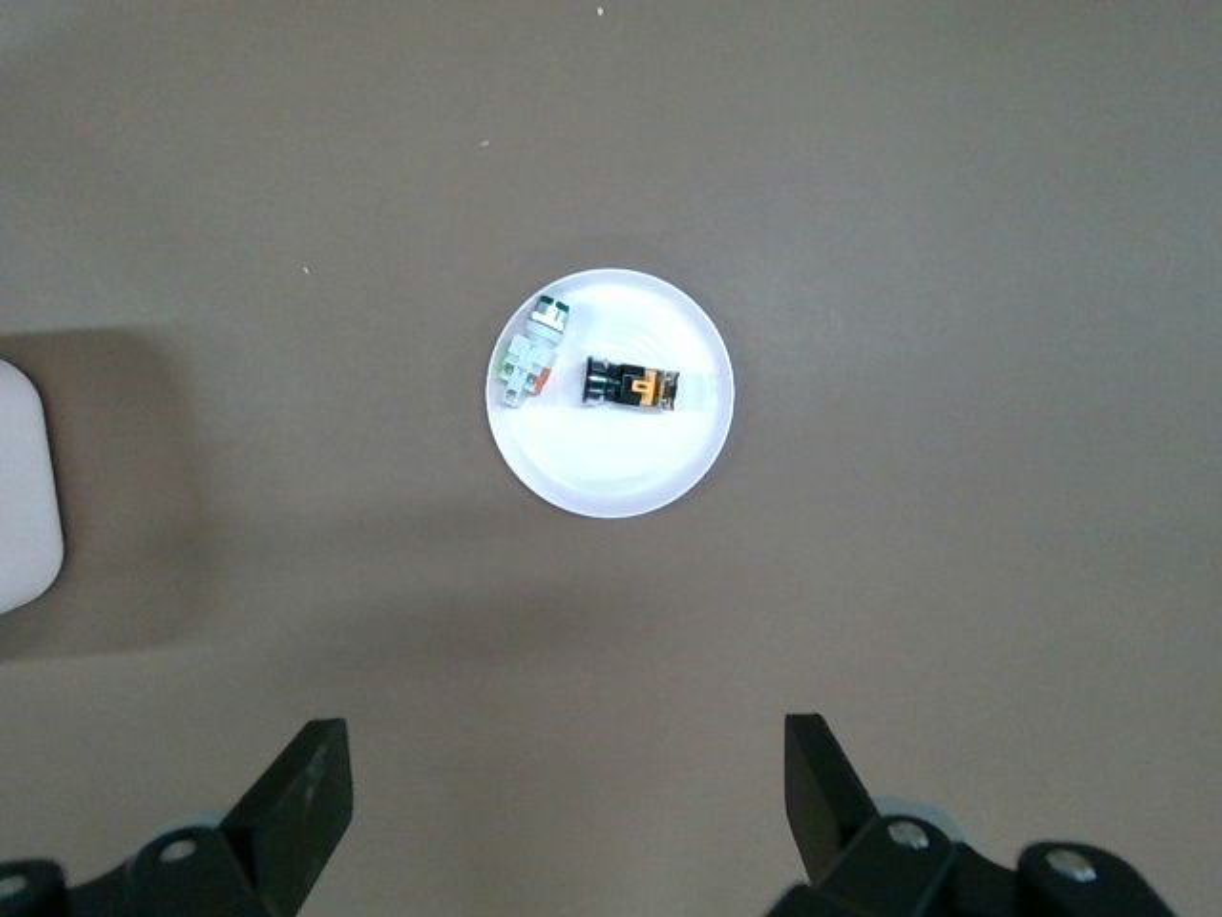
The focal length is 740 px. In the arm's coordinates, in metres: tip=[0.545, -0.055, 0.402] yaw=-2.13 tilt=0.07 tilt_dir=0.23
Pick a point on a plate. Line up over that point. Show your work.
Plate: at (606, 480)
Going straight down, the gripper lands at: (620, 503)
Offset right in the picture ≈ -0.011 m
Offset up in the picture ≈ 0.017 m
Picture right, in the arm's axes = (cos(yaw), sin(yaw)) = (cos(-2.13), sin(-2.13)) = (-0.531, -0.848)
Picture up, in the arm's axes = (-sin(yaw), cos(yaw)) = (0.848, -0.531)
Move = offset right × picture right + offset up × picture up = -0.011 × (-0.531, -0.848) + 0.017 × (0.848, -0.531) = (0.020, 0.000) m
Target = tip + move = (0.545, -0.055) + (0.020, 0.000) = (0.565, -0.055) m
Distance to move = √(0.020² + 0.000²) = 0.02000 m
Lined up before moving (within 0.02 m)? 0.02000 ≥ 0.02, so no
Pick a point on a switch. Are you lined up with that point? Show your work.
Switch: at (631, 386)
Going straight down, the gripper lands at: (620, 503)
Offset right in the picture ≈ 0.009 m
Offset up in the picture ≈ 0.087 m
Picture right, in the arm's axes = (cos(yaw), sin(yaw)) = (cos(-2.13), sin(-2.13)) = (-0.531, -0.848)
Picture up, in the arm's axes = (-sin(yaw), cos(yaw)) = (0.848, -0.531)
Move = offset right × picture right + offset up × picture up = 0.009 × (-0.531, -0.848) + 0.087 × (0.848, -0.531) = (0.069, -0.054) m
Target = tip + move = (0.545, -0.055) + (0.069, -0.054) = (0.614, -0.109) m
Distance to move = √(0.069² + (-0.054)²) = 0.088 m
Lined up (within 0.02 m)? 0.088 ≥ 0.02, so no
